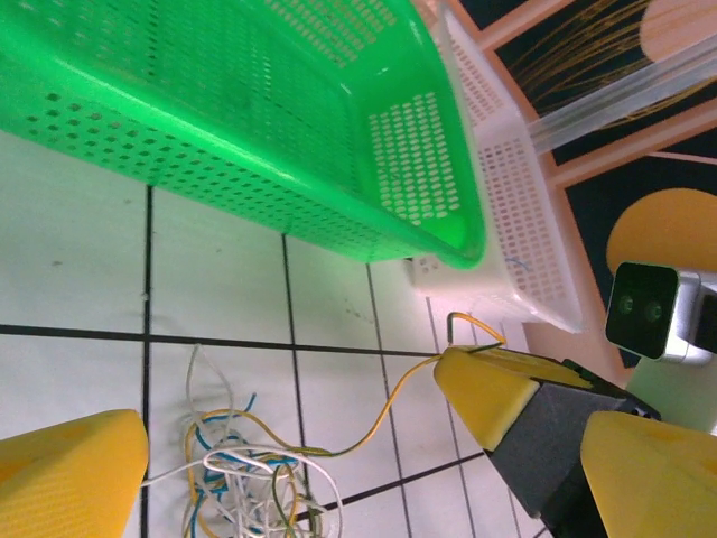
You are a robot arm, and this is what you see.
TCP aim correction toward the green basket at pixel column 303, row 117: 4.9 centimetres left, 2.2 centimetres up
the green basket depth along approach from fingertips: 32.8 centimetres
